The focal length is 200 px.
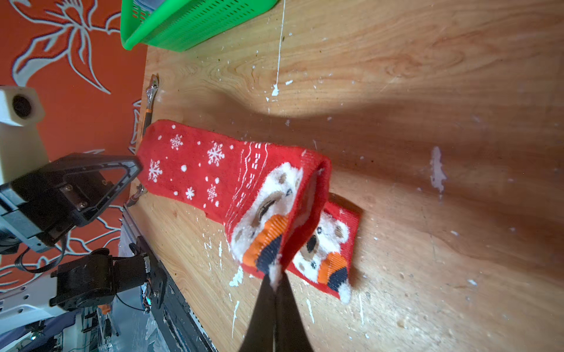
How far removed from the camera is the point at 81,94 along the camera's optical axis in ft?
1.830

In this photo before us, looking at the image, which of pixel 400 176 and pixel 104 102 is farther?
pixel 104 102

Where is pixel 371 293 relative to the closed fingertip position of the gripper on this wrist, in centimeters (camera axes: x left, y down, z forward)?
(-7.5, 4.0, 6.2)

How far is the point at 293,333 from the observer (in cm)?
6.2

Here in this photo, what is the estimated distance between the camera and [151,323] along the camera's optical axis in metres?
0.446

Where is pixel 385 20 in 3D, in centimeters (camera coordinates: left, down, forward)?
(-9.0, -11.7, 16.3)

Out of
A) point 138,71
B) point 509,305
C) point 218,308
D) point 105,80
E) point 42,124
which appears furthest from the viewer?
point 138,71

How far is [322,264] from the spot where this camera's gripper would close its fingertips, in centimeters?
8.6

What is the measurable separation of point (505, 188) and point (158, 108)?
609mm

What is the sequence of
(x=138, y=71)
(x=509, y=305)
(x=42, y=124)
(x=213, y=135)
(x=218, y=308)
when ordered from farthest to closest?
(x=138, y=71) > (x=42, y=124) > (x=218, y=308) > (x=213, y=135) > (x=509, y=305)

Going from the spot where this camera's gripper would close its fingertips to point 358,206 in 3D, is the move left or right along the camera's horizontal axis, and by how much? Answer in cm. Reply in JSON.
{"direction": "right", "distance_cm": 6.9}

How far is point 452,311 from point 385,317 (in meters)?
0.043

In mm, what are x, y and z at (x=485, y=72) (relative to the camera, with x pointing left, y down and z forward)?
(-130, -58, 122)

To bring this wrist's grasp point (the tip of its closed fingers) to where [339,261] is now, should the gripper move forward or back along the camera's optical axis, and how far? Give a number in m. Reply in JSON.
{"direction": "forward", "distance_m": 0.066}

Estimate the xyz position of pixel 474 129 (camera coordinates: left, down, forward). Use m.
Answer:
(-0.125, -0.025, 0.124)

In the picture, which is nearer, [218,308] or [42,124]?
[218,308]

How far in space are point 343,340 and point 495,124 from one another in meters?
0.184

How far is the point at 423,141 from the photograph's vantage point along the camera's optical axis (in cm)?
14.1

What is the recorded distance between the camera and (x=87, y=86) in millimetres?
564

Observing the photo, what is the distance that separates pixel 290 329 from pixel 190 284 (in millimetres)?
352

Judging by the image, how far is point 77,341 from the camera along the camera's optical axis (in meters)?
0.934

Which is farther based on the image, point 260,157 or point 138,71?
point 138,71

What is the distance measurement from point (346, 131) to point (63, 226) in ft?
0.960

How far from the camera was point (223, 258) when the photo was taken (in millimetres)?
287

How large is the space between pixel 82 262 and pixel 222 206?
402 mm

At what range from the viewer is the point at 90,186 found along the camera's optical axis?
0.715 feet

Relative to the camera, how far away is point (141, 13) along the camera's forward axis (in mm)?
393
